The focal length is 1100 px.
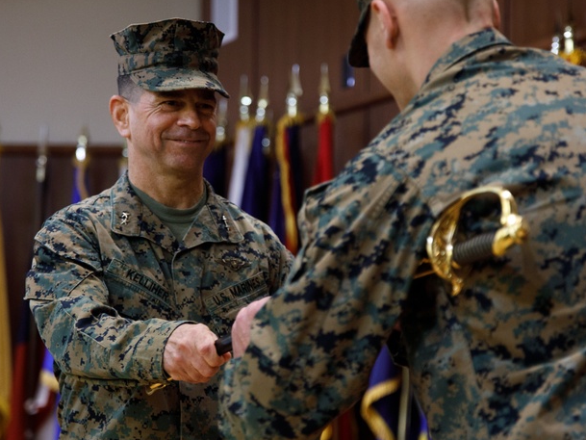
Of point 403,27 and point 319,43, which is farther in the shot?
point 319,43

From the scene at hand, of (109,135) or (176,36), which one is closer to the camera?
(176,36)

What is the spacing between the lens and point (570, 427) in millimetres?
1390

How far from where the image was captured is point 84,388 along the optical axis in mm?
2197

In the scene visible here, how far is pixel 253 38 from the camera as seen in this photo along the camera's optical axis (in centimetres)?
614

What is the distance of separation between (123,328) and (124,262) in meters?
0.23

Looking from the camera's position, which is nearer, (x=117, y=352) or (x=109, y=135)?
(x=117, y=352)

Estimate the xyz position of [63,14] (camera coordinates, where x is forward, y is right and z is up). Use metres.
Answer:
(6.33, -1.31, 1.17)

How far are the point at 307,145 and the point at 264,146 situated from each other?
286 mm

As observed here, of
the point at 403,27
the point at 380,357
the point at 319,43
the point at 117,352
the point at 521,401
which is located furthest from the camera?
the point at 319,43

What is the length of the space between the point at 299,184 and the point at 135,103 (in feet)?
9.60

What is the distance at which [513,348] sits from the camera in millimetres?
1434

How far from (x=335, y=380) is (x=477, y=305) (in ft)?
0.73

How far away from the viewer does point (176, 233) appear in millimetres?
2350

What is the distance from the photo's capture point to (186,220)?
237 centimetres

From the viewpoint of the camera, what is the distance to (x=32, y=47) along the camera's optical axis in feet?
20.5

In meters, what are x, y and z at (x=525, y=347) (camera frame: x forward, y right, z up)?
(1.43, 0.31, -0.17)

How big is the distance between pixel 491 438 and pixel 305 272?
34 cm

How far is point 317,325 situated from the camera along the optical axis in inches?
58.9

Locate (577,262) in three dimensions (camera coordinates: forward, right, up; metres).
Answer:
(1.43, 0.38, -0.06)

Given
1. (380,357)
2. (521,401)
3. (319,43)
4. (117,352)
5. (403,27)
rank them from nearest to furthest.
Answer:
1. (521,401)
2. (403,27)
3. (117,352)
4. (380,357)
5. (319,43)

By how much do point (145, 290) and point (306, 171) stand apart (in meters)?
3.34

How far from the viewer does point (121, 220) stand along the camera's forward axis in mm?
2298
